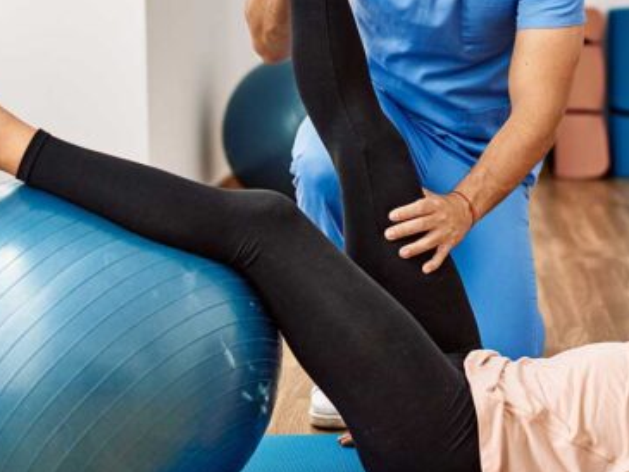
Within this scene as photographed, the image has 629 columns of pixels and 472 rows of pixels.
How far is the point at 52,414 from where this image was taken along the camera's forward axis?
6.69ft

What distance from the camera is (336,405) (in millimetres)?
2118

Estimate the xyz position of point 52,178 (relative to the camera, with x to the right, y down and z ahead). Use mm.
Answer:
(-329, -74, 2125)

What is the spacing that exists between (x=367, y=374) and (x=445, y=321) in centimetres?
36

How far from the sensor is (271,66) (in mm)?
5038

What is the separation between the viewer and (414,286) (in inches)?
95.5

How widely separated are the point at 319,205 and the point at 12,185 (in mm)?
818

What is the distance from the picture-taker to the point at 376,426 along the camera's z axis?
6.93ft

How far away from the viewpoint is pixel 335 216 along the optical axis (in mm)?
2941

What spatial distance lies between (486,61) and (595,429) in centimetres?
92

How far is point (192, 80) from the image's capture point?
194 inches

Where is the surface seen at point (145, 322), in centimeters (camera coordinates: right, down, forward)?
(-20, 10, 204)

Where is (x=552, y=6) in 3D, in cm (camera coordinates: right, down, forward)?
(40, -38, 273)

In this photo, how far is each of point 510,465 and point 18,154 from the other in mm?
758

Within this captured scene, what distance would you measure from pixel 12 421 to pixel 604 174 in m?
4.40

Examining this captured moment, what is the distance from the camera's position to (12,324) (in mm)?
2039

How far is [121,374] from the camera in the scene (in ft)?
6.68

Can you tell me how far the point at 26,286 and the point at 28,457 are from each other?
0.21 metres
